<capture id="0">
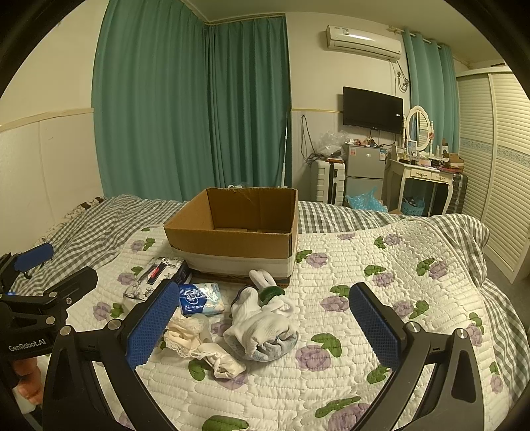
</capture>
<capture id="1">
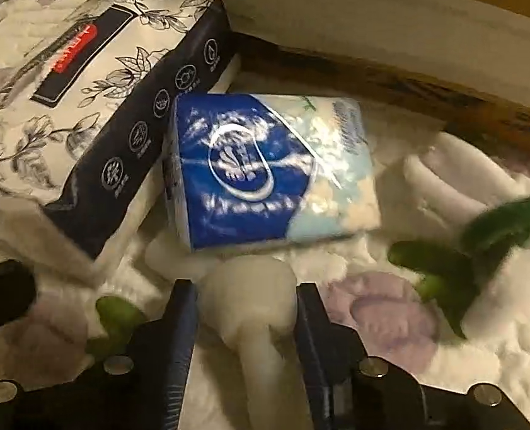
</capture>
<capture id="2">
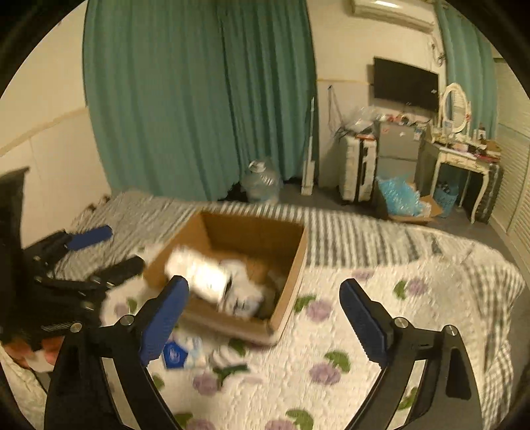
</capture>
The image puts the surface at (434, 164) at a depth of 1.31 metres.
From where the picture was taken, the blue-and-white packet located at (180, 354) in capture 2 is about 0.25 metres away.
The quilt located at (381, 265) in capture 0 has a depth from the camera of 0.36 metres.
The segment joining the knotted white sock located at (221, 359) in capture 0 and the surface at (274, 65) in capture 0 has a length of 2.47 metres.
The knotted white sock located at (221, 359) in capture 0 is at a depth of 0.20 metres.
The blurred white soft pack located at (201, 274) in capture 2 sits 0.24 metres from the camera.
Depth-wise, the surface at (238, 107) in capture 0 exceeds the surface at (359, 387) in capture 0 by 1.87 metres.
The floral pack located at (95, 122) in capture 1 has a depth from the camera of 0.11 metres.
